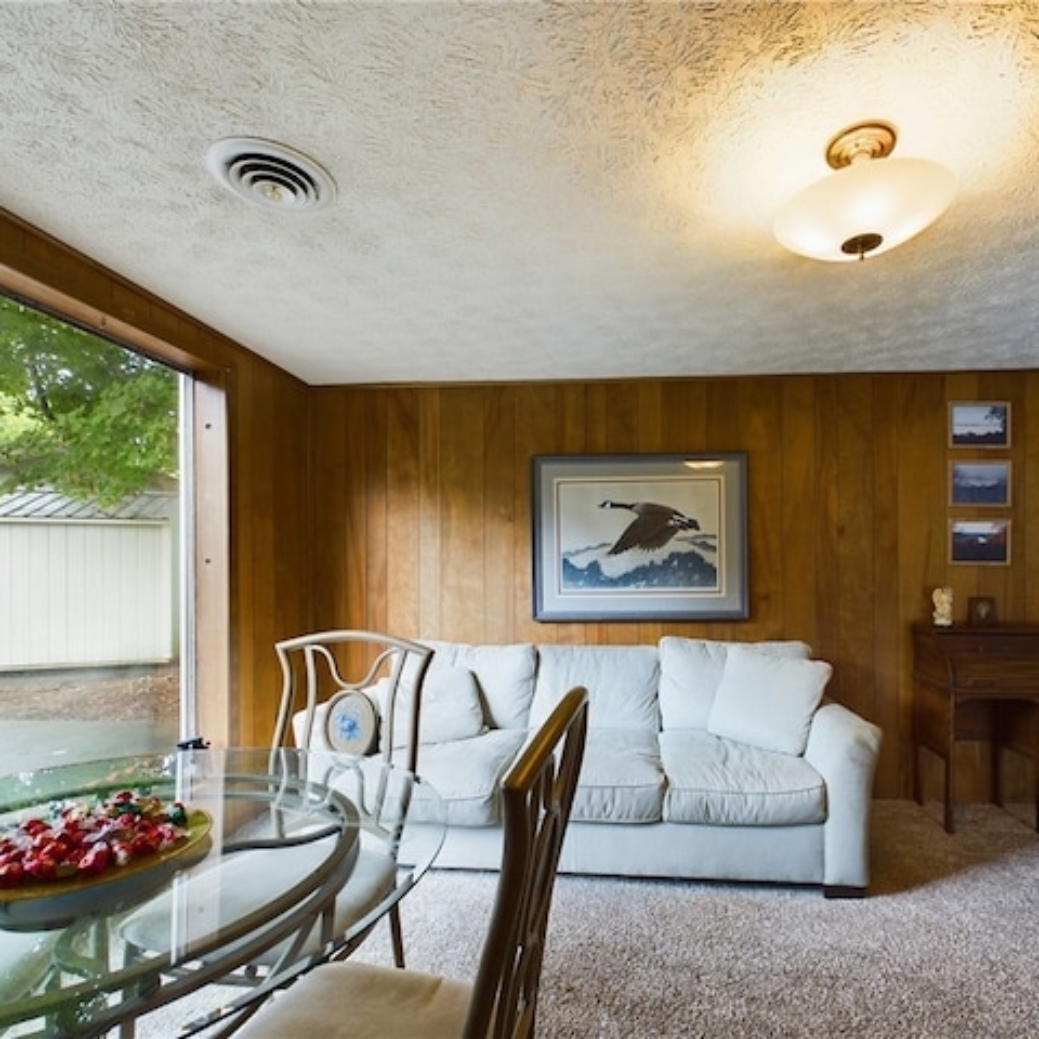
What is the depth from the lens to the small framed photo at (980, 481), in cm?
287.5
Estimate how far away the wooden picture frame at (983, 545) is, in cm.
286.7
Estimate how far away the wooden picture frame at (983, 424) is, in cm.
287.9
